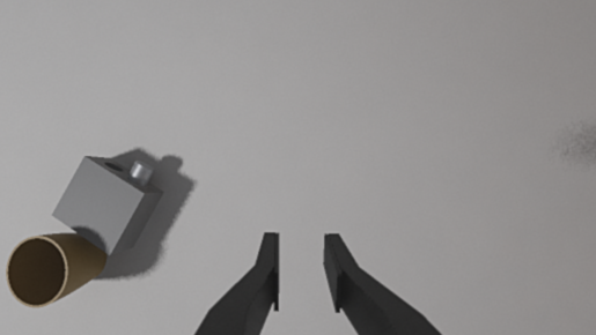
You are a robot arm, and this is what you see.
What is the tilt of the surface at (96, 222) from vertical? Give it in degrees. 90°
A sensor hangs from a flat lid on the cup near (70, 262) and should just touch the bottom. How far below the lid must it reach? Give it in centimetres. 5.5 cm
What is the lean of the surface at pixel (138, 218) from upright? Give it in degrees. 0°
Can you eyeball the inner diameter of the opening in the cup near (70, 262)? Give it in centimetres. 5.2 cm
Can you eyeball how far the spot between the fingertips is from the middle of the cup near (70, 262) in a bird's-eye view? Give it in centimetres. 22.6 cm
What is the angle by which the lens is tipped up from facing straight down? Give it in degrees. 6°
